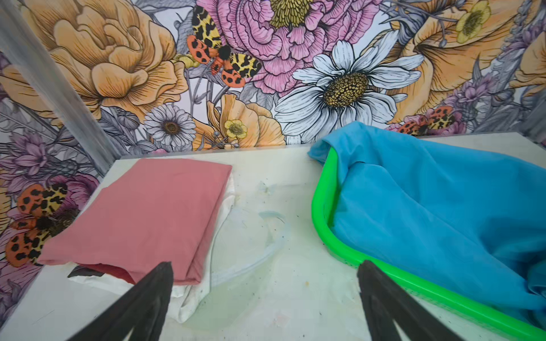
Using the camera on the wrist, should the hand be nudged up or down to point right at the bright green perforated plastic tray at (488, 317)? Down
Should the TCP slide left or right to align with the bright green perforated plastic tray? Right
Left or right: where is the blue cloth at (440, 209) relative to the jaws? Right
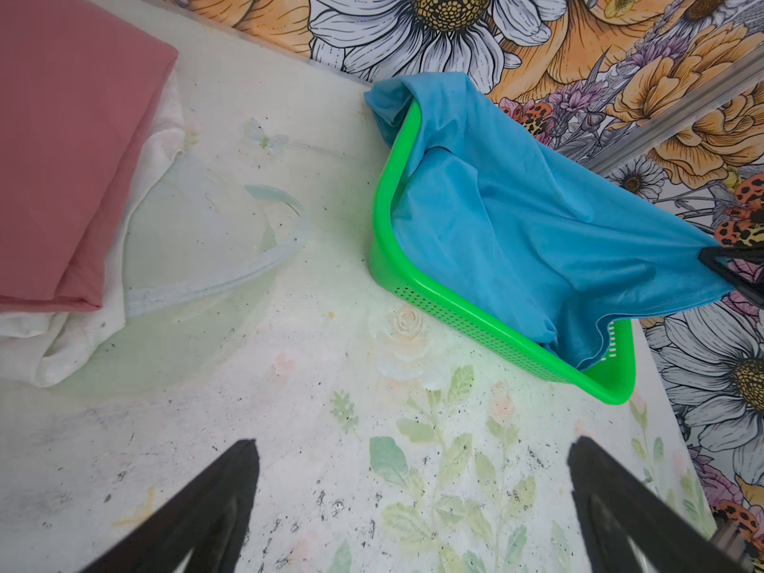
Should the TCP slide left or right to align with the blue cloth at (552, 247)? Right
